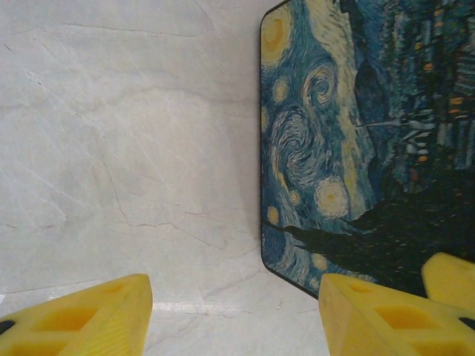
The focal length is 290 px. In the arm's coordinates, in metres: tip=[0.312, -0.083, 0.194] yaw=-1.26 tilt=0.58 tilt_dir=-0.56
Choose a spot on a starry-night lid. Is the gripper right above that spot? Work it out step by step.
Starry-night lid: at (334, 148)
Where the gripper would land: (142, 205)
Error right in the picture ≈ 0.113 m
Error up in the picture ≈ 0.047 m
Picture right, in the arm's axes = (cos(yaw), sin(yaw)) = (cos(-1.26), sin(-1.26)) = (0.306, -0.952)
Picture up, in the arm's axes = (-sin(yaw), cos(yaw)) = (0.952, 0.306)
Move = error right * picture right + error up * picture up = 0.113 * (0.306, -0.952) + 0.047 * (0.952, 0.306) = (0.079, -0.093) m
Target = tip + move = (0.312, -0.083) + (0.079, -0.093) = (0.391, -0.176) m
Length of the move = sqrt(0.079^2 + (-0.093)^2) = 0.122 m
Lined up (within 0.02 m)? 0.122 >= 0.02, so no
